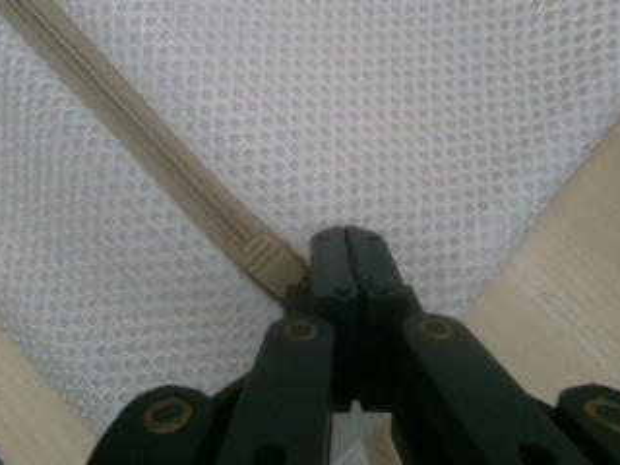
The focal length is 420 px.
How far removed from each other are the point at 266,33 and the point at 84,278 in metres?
0.080

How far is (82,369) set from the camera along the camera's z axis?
10.2 cm

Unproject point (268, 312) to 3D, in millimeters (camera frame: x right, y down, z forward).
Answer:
(-10, 20, 105)

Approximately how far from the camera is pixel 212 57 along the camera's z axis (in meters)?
0.114

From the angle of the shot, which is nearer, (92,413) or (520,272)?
(92,413)

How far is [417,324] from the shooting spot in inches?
2.67

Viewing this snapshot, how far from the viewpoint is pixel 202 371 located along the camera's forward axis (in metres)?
0.103

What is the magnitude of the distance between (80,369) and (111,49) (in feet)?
0.284

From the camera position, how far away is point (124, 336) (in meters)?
0.103

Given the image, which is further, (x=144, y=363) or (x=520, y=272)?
(x=520, y=272)

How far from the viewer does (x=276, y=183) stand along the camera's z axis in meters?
0.113

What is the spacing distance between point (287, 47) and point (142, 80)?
0.137 ft

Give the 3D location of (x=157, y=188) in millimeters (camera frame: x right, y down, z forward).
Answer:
(-40, -11, 109)

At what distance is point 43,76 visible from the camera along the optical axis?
0.381ft

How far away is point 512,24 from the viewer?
4.29 inches

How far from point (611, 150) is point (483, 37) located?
51 mm

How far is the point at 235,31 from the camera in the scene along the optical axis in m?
0.112

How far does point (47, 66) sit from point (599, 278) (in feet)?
0.555

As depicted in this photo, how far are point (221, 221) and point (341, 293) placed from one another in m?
0.046

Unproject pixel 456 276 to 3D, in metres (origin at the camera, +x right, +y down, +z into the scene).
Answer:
(0.035, 0.011, 0.102)
